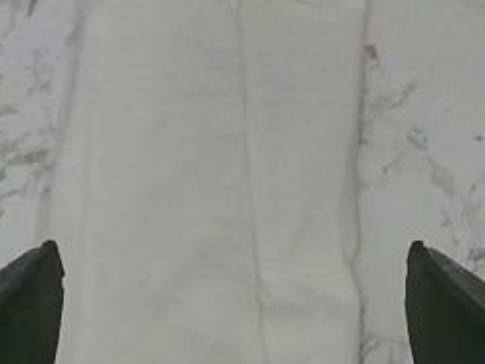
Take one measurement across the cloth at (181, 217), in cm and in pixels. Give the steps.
Physical size ~ 18.0 cm
Opposite edges: (52, 211), (356, 227)
Size in pixels = sqrt((356 - 52)**2 + (227 - 211)**2) = 304 px
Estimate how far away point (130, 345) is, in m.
0.421
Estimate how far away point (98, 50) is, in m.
0.524
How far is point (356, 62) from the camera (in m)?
0.524
